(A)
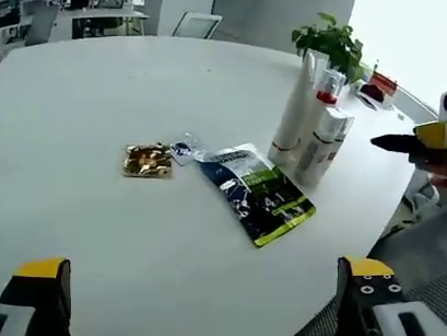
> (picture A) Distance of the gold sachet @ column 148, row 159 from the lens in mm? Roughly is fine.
approximately 309 millimeters
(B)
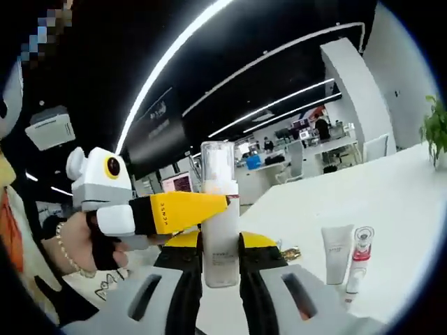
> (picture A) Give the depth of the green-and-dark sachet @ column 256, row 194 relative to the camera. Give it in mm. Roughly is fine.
approximately 306 millimeters
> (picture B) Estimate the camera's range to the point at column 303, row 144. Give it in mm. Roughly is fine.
approximately 3231 millimeters
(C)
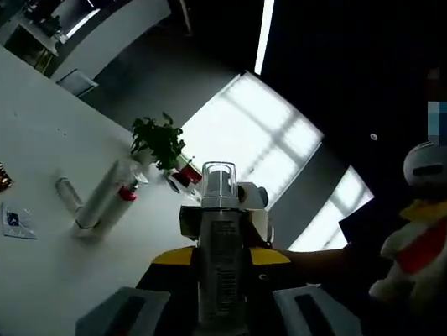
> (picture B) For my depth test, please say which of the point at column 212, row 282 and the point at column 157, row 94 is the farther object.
the point at column 157, row 94
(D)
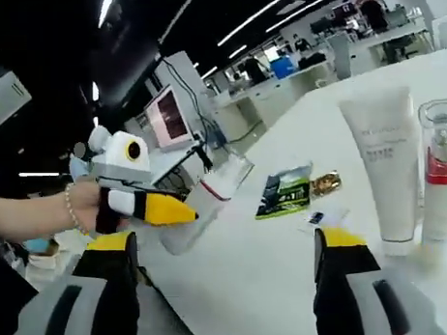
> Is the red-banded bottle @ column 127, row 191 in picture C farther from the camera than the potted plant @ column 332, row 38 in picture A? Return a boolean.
false
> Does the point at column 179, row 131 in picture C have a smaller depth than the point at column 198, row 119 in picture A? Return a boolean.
false
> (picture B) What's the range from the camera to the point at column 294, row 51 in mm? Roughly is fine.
approximately 2090 millimeters
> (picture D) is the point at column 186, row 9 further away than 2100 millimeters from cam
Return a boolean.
true
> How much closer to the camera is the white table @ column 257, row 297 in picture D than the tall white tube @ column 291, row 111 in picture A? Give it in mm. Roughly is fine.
79 millimeters
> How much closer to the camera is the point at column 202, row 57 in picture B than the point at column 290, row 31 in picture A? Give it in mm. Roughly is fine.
542 millimeters
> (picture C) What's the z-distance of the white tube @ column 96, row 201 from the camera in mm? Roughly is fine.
approximately 226 millimeters
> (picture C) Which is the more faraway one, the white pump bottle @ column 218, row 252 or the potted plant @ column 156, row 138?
the potted plant
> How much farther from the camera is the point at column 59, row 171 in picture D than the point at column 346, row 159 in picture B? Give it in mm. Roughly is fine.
1570 millimeters
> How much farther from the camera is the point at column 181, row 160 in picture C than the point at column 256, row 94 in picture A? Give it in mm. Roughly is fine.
1952 millimeters
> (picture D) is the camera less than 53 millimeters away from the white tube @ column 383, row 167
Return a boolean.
false
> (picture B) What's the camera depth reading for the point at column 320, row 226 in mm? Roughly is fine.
approximately 432 millimeters
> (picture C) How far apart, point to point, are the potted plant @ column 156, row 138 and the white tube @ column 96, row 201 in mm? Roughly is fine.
approximately 808 millimeters
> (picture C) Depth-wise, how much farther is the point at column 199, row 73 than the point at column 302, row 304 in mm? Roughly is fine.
approximately 2692 millimeters
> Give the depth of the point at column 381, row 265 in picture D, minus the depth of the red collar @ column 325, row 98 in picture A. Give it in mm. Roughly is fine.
-156 millimeters
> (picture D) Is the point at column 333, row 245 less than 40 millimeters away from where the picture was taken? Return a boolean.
false
